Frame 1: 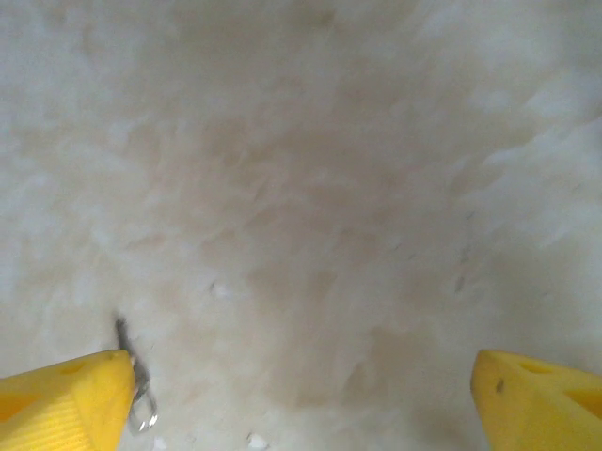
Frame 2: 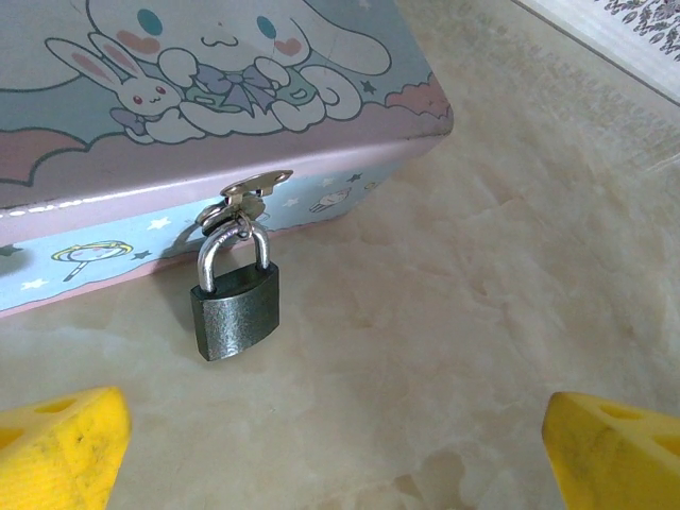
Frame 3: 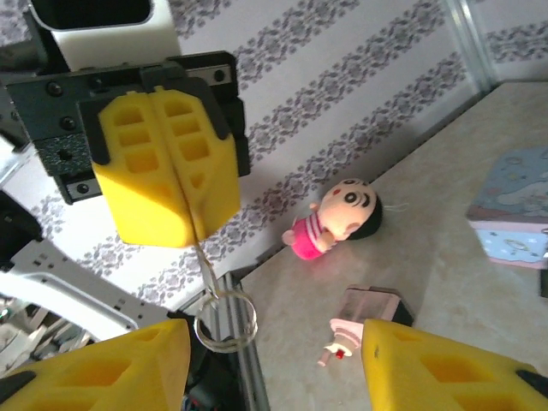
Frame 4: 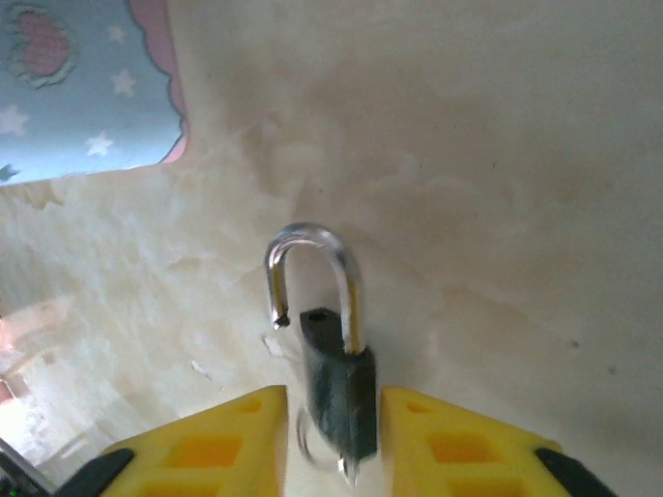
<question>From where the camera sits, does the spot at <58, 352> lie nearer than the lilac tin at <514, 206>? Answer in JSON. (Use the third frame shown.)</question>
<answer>{"estimate": false}</answer>
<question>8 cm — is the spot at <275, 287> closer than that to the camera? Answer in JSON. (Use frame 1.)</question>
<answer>{"estimate": false}</answer>
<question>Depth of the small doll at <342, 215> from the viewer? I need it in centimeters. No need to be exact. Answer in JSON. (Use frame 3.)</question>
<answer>{"estimate_cm": 55}</answer>
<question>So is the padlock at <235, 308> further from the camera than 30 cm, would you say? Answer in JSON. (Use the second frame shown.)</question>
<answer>{"estimate": false}</answer>
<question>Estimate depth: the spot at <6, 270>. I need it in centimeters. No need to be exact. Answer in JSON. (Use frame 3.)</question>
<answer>{"estimate_cm": 36}</answer>
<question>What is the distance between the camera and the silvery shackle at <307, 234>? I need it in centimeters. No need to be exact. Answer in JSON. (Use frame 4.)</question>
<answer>{"estimate_cm": 11}</answer>
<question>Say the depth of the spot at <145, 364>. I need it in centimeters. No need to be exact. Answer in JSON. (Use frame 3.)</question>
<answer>{"estimate_cm": 7}</answer>
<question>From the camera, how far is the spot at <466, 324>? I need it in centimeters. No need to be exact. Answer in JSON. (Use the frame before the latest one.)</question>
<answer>{"estimate_cm": 37}</answer>
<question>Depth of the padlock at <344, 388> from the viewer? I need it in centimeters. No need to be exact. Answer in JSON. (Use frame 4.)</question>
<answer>{"estimate_cm": 10}</answer>
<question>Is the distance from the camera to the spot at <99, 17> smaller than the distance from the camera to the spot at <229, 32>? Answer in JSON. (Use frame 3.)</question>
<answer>{"estimate": true}</answer>
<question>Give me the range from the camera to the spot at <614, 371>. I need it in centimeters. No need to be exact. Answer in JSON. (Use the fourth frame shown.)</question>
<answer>{"estimate_cm": 8}</answer>
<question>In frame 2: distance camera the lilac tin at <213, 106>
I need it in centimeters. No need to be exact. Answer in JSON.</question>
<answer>{"estimate_cm": 11}</answer>
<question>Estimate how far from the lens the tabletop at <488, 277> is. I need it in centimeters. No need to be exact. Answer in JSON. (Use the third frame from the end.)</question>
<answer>{"estimate_cm": 25}</answer>
